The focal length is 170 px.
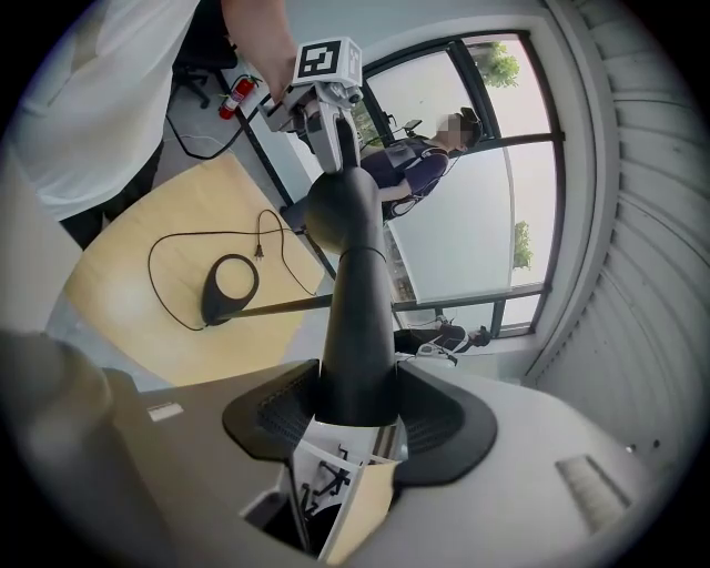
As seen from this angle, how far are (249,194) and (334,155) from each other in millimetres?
468

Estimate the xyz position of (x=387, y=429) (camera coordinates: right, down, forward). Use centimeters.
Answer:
(54.6, 273.4, 241.2)

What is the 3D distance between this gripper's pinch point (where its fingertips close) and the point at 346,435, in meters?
2.485

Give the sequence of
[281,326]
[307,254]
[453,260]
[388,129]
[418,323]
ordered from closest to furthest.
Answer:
1. [281,326]
2. [307,254]
3. [388,129]
4. [453,260]
5. [418,323]

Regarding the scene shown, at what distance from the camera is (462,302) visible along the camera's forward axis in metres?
1.947

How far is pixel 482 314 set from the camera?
79.57 inches

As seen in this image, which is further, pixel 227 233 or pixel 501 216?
pixel 501 216

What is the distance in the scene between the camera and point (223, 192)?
0.395 meters

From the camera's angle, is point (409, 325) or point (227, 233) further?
point (409, 325)

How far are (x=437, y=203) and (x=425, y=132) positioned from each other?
0.641 m

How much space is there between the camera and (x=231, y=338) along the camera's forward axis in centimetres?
38.1

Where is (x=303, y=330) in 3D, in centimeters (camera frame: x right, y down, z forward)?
(-53.1, 49.4, 155.8)

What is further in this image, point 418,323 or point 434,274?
point 418,323

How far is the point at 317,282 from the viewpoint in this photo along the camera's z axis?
0.712 meters

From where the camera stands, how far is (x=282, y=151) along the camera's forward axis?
121.7 centimetres

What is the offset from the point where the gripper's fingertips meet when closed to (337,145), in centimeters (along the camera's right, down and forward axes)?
(-1.9, -22.6, 7.5)

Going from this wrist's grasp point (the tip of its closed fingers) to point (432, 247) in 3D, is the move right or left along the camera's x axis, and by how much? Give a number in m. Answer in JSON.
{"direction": "right", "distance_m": 0.822}

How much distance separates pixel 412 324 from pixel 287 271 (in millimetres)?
2510

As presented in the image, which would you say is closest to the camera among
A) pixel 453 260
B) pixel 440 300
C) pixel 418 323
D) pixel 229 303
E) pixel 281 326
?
pixel 229 303

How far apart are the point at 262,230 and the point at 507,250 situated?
2.124 m

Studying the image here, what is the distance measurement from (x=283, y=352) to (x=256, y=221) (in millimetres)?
451

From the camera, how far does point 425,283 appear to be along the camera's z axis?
2051 millimetres

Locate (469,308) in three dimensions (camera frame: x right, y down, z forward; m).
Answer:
(1.541, 0.403, 2.033)

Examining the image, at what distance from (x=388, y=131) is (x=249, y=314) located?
1662 millimetres

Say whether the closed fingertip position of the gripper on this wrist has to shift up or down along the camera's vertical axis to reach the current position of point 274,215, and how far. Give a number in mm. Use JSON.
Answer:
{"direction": "up", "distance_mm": 289}

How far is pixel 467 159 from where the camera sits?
1076 millimetres

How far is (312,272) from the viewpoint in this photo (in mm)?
690
